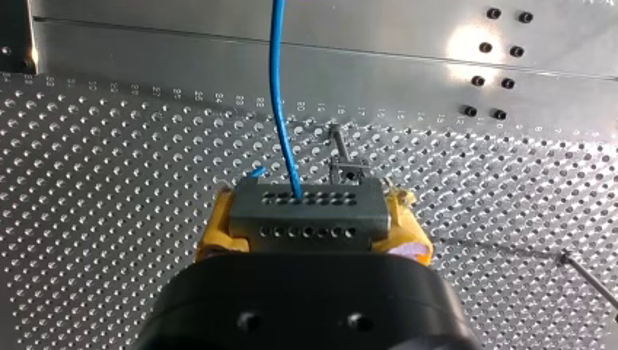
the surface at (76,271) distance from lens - 50.7 centimetres.
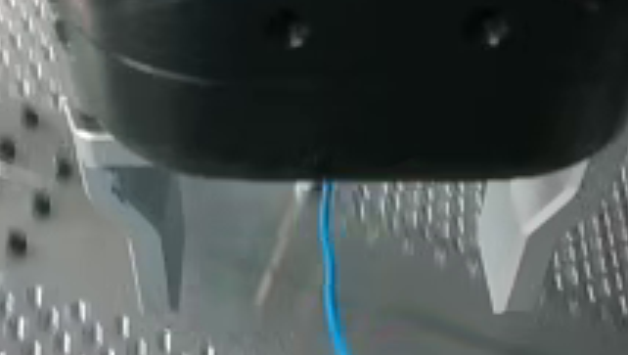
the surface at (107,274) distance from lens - 41.3 centimetres.
